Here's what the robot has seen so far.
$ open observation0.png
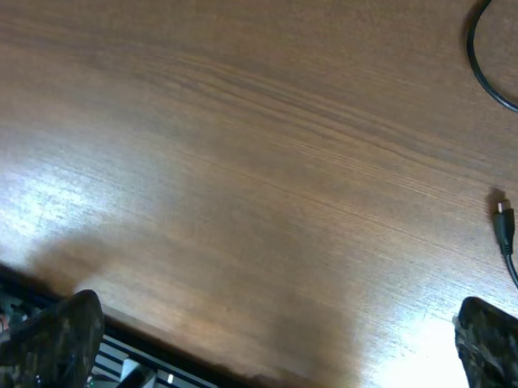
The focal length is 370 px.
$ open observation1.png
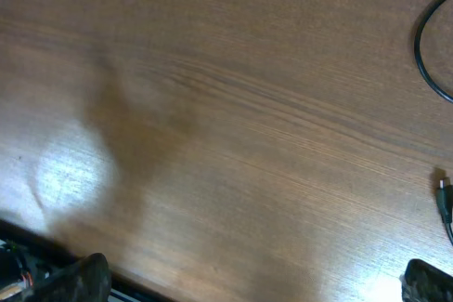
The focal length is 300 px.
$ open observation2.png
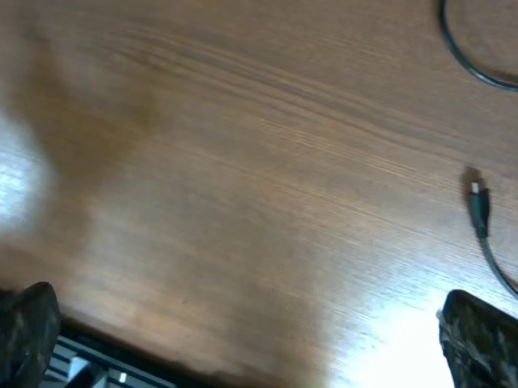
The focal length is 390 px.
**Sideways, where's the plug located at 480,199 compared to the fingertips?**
Right: 19.7 cm.

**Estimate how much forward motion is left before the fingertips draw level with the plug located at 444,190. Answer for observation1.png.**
22.6 cm.

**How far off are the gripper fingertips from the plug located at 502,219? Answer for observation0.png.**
32.0 cm.

